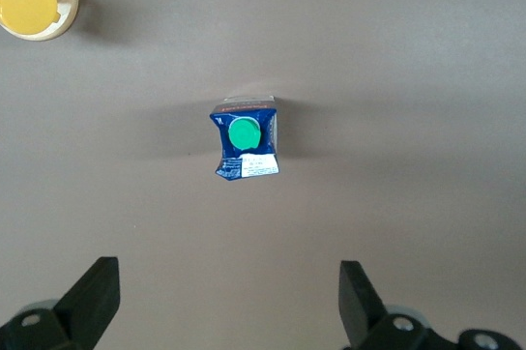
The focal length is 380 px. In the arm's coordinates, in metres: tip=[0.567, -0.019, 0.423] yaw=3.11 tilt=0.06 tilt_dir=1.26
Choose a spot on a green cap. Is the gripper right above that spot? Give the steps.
Green cap: at (245, 131)
Spot straight below the gripper: (247, 166)
Offset right in the picture ≈ -0.002 m
Offset up in the picture ≈ 0.038 m
Picture right, in the arm's axes = (cos(yaw), sin(yaw)) = (cos(3.11), sin(3.11)) = (-1.000, 0.032)
Picture up, in the arm's axes = (-sin(yaw), cos(yaw)) = (-0.032, -1.000)
Move = offset right * picture right + offset up * picture up = -0.002 * (-1.000, 0.032) + 0.038 * (-0.032, -1.000) = (0.001, -0.038) m
Goal = tip + move = (0.567, -0.019) + (0.001, -0.038) = (0.568, -0.057) m
Length of the move = sqrt(0.001^2 + (-0.038)^2) = 0.038 m
Lined up (within 0.02 m)? 0.038 >= 0.02, so no
